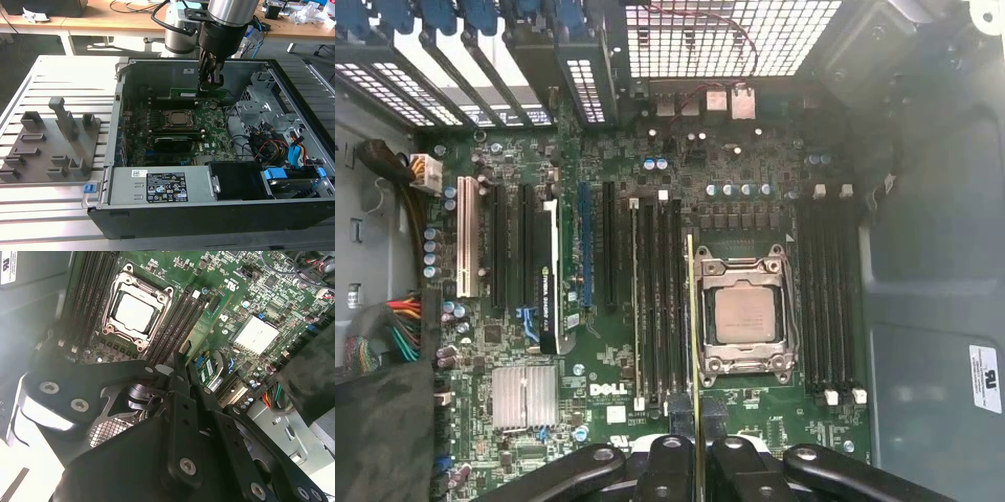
depth from camera for the socket at pixel [745, 315]
Measure in mm. Approximately 300 millimeters.
depth from camera for pixel [787, 210]
Measure in mm. Approximately 314 millimeters.
depth from camera for pixel [850, 469]
Measure in mm. Approximately 102 millimeters.
depth from camera for pixel [394, 186]
Measure in mm. Approximately 273 millimeters.
depth from camera for pixel [564, 295]
Measure in mm. Approximately 237 millimeters.
